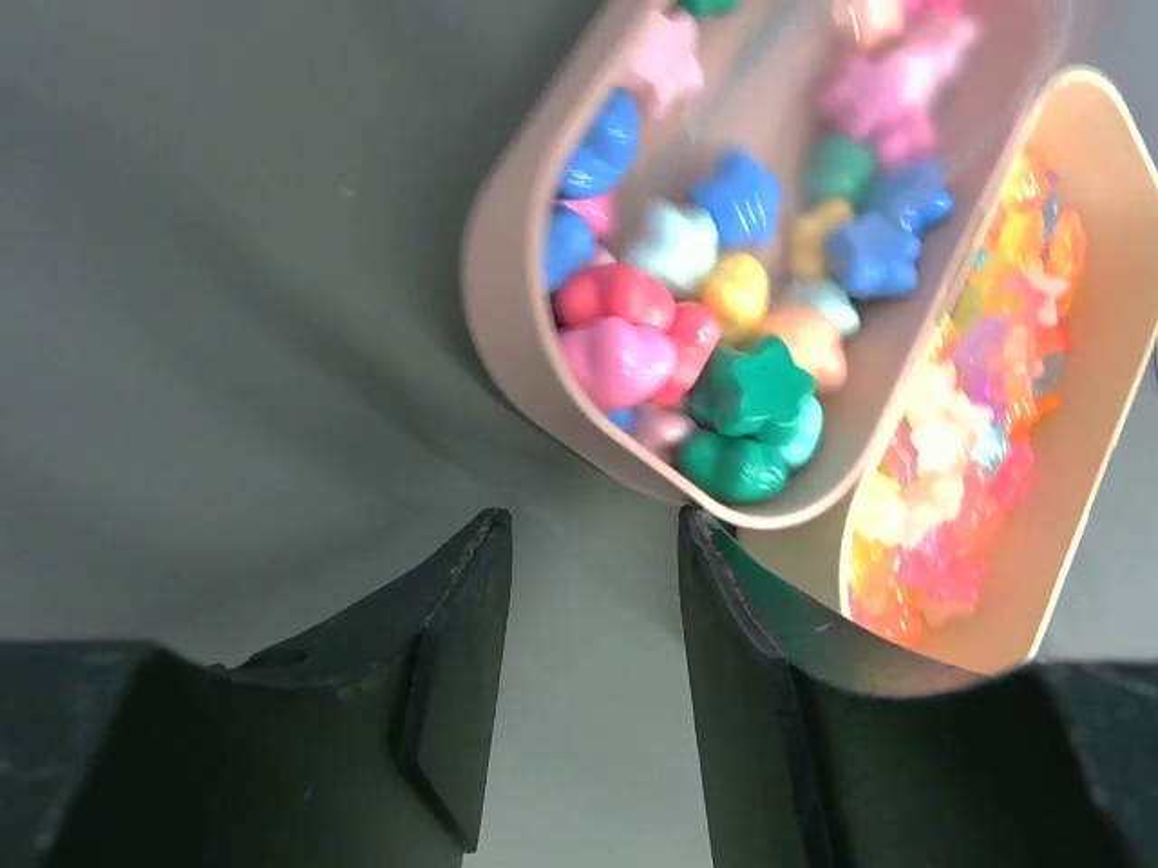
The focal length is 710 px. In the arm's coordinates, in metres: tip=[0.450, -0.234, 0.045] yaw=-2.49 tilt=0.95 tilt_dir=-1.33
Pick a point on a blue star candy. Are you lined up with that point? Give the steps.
Blue star candy: at (742, 194)
Where the gripper would land, going straight down: (542, 511)
Gap right in the image ≈ 0.037 m
Gap up in the image ≈ 0.074 m
Image right, in the arm's axes = (cos(yaw), sin(yaw)) = (cos(-2.49), sin(-2.49)) = (-0.795, -0.606)
Image up, in the arm's axes = (-sin(yaw), cos(yaw)) = (0.606, -0.795)
Move = gap right · image right + gap up · image up = 0.037 · (-0.795, -0.606) + 0.074 · (0.606, -0.795) = (0.015, -0.081) m
New position = tip + move = (0.450, -0.234) + (0.015, -0.081) = (0.465, -0.315) m
Length of the move = √(0.015² + (-0.081)²) = 0.082 m
Lined up (within 0.02 m)? 0.082 ≥ 0.02, so no
